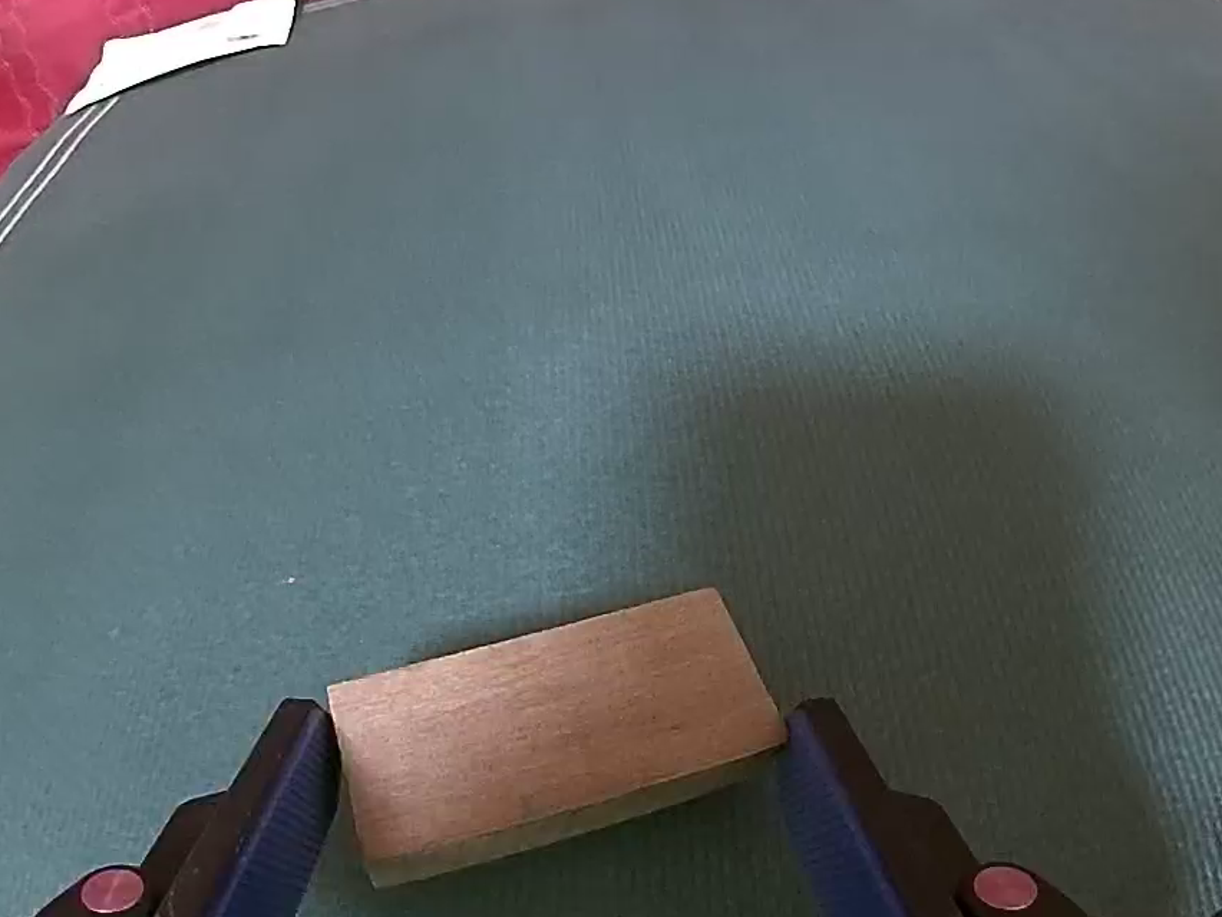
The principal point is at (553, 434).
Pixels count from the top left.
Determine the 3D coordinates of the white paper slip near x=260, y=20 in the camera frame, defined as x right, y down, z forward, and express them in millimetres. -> (-188, -282, 467)
